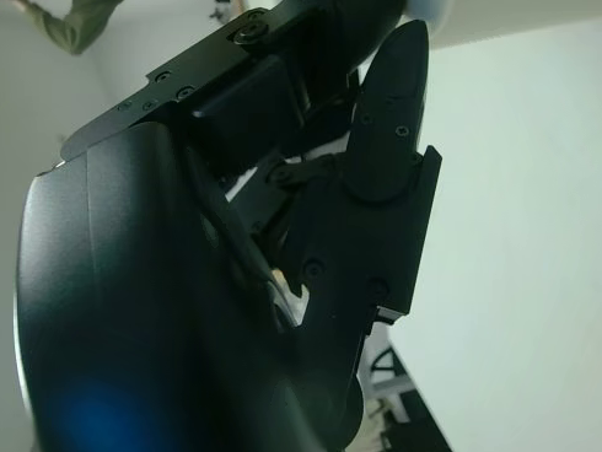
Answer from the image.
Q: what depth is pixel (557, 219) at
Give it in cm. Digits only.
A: 24.7
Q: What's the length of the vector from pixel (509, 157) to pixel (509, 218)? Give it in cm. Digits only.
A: 5.0
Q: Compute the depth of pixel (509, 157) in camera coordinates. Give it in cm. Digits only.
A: 27.1
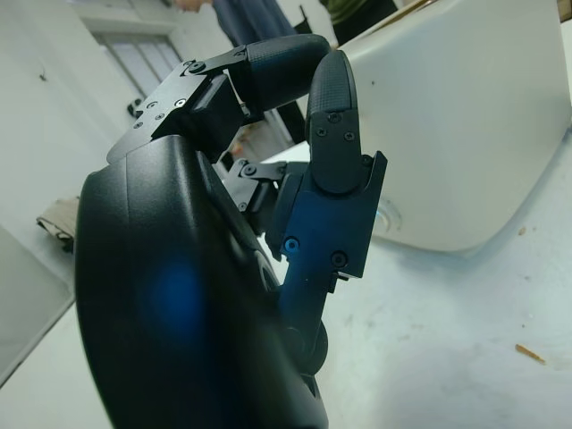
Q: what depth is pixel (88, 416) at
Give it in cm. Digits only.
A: 27.0
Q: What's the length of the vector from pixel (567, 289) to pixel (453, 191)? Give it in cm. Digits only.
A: 8.1
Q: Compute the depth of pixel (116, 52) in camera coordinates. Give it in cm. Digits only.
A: 240.2
